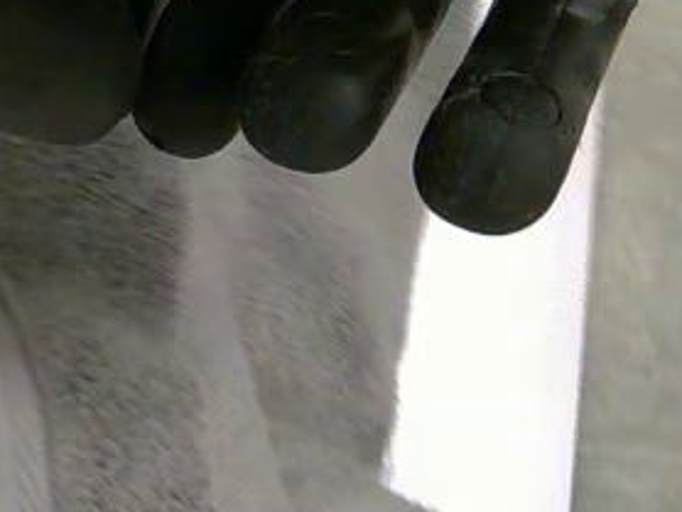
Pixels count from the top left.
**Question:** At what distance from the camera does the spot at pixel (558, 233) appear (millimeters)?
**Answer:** 600

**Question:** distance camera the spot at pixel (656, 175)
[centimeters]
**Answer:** 66.9

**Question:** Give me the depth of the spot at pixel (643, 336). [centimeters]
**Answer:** 62.2

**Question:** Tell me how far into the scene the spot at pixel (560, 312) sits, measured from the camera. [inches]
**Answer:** 23.5

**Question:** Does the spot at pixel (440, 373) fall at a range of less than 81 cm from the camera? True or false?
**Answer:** true

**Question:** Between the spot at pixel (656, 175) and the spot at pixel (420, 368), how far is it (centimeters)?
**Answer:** 33.7

